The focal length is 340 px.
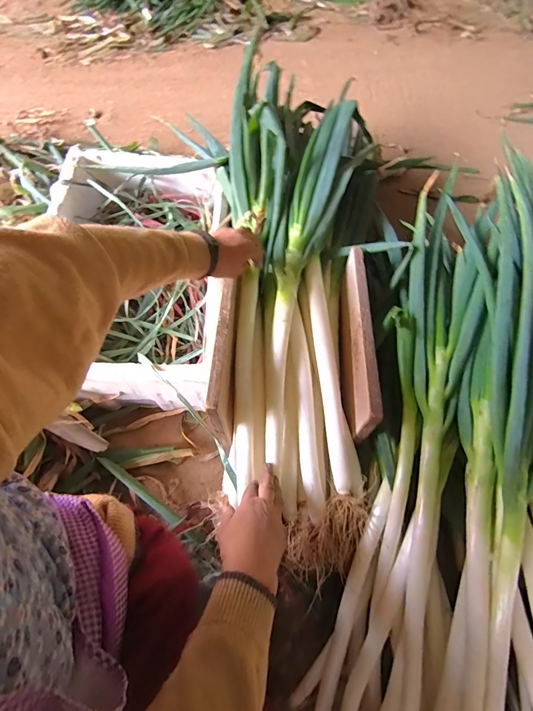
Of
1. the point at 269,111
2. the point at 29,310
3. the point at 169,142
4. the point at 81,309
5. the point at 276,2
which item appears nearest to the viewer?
the point at 29,310

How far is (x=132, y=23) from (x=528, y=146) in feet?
5.596

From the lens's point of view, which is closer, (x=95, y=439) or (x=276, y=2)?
(x=95, y=439)

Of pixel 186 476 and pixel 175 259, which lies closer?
pixel 175 259

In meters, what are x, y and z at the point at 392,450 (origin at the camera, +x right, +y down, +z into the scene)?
(0.190, 0.144, 0.512)

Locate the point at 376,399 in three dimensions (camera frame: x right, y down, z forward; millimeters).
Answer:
(151, 60, 466)

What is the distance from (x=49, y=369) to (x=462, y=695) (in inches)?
21.38

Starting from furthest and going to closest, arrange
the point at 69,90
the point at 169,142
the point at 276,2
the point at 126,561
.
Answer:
the point at 276,2 > the point at 69,90 > the point at 169,142 > the point at 126,561

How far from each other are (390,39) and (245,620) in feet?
7.160

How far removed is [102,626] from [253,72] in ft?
3.010

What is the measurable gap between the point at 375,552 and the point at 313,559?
3.48 inches

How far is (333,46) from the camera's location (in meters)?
1.513

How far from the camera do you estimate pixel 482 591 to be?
396mm

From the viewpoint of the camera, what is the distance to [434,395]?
1.650ft

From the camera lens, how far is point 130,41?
4.636ft

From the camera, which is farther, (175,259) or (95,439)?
(95,439)

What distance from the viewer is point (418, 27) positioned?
1.580 metres

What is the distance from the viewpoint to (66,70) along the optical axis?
1347mm

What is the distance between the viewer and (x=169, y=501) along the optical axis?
661 mm

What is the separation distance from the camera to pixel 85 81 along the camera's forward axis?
1310mm

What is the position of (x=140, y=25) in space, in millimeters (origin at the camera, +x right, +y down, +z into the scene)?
(-534, -1401, 1440)

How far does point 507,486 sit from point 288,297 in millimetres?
396

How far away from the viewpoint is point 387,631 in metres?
0.441
